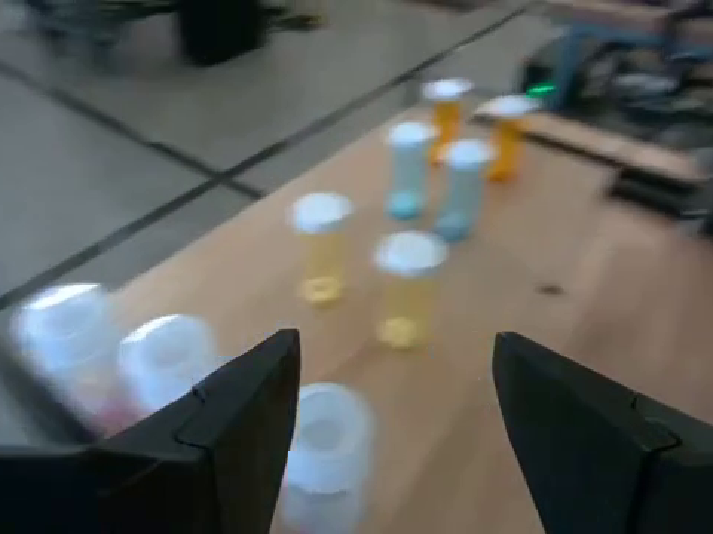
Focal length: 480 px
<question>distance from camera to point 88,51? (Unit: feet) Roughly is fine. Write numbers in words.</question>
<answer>eleven feet</answer>
